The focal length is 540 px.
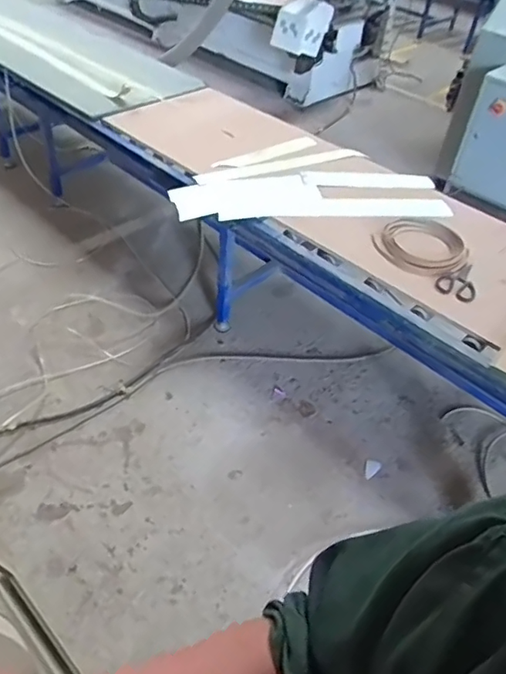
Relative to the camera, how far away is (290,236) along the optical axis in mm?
1687

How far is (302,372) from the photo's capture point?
80.61 inches

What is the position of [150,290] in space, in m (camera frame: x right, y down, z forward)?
(-0.450, -0.204, 2.338)

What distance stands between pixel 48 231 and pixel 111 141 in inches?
28.64

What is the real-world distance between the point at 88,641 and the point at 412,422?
1.266m

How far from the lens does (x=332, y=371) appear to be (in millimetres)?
2070

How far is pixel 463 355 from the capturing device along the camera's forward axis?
1431 millimetres

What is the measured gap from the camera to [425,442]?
6.315 feet

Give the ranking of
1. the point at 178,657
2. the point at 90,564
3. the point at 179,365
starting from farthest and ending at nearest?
the point at 179,365
the point at 90,564
the point at 178,657

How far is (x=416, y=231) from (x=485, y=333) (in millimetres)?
391

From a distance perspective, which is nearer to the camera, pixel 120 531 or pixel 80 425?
pixel 120 531

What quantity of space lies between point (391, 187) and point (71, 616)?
5.363 feet

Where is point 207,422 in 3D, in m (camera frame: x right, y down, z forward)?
(-0.162, 0.303, 1.886)

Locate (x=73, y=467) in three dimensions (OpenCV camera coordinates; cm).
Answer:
(-57.9, 42.2, 172.8)

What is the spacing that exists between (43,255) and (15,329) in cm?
70.1

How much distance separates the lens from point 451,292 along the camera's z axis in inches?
59.30

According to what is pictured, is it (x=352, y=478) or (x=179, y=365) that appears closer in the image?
(x=352, y=478)

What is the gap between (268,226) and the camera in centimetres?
176.2

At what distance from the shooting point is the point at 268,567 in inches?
61.18

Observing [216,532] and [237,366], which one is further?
[237,366]

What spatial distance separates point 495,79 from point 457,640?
277.9 cm

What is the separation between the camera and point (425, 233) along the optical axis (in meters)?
1.723

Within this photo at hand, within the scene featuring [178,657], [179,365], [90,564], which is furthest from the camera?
[179,365]
